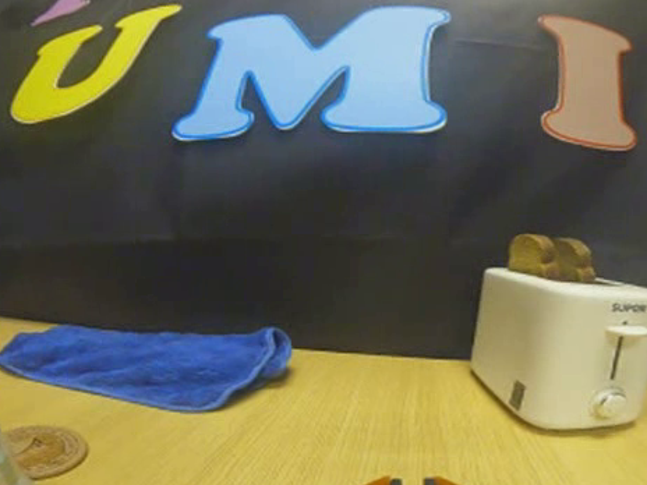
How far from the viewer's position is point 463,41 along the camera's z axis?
1.739 ft

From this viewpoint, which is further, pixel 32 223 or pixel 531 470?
pixel 32 223

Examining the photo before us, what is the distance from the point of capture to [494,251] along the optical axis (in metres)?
0.53

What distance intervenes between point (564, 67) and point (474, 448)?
1.850ft

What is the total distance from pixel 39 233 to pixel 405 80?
2.027ft

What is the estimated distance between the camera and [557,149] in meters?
0.51

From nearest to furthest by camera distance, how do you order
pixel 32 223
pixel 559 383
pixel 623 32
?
pixel 559 383
pixel 623 32
pixel 32 223

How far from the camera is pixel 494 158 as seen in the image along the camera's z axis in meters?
0.52

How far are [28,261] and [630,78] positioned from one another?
990 millimetres

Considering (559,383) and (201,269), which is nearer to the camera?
(559,383)

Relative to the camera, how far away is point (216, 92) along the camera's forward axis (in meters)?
0.57

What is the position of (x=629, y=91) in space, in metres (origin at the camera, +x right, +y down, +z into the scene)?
(0.422, -0.280, 0.493)

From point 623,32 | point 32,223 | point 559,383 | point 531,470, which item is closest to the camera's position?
point 531,470

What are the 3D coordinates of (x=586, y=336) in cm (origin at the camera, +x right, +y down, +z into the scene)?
(20.2, 7.5, 28.8)

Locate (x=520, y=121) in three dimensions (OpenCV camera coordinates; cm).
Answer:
(24.7, -19.0, 51.7)

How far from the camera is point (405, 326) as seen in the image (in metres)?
0.55

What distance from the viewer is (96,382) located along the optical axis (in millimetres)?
388

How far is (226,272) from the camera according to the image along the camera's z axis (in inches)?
23.01

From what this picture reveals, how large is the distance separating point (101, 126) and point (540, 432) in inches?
28.97

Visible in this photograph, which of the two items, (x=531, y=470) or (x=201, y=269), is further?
(x=201, y=269)

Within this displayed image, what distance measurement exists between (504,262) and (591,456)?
314 millimetres

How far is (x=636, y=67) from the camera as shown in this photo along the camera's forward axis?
0.49 m

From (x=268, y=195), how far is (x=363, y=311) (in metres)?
0.21
